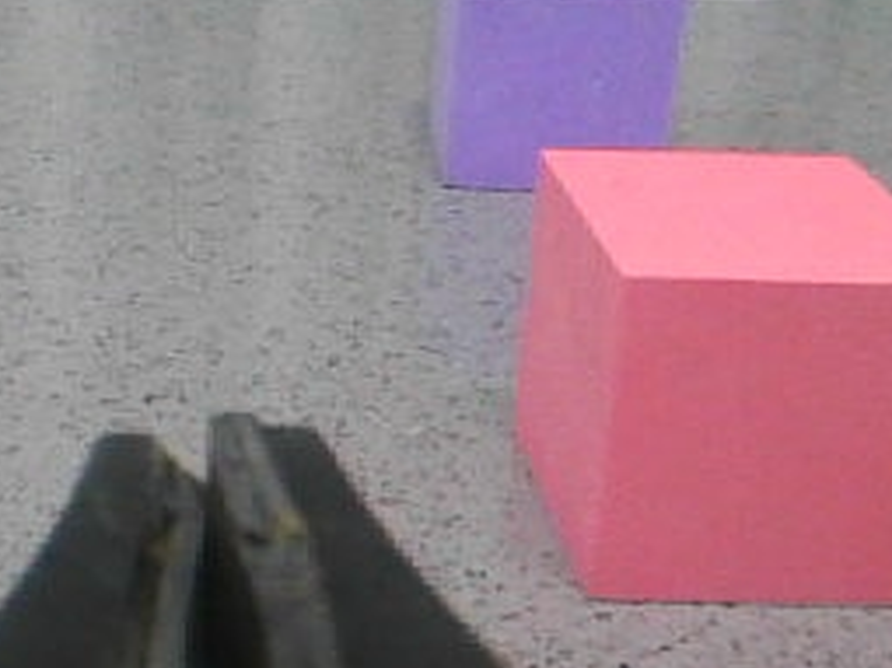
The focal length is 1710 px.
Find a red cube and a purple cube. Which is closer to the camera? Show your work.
Red cube: pixel (750, 334), depth ≈ 27.3 cm
Purple cube: pixel (557, 29), depth ≈ 46.2 cm
Comparison: 27.3 < 46.2
Answer: red cube
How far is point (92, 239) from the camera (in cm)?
43.4
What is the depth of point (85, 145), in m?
0.499
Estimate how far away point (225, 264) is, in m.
0.420
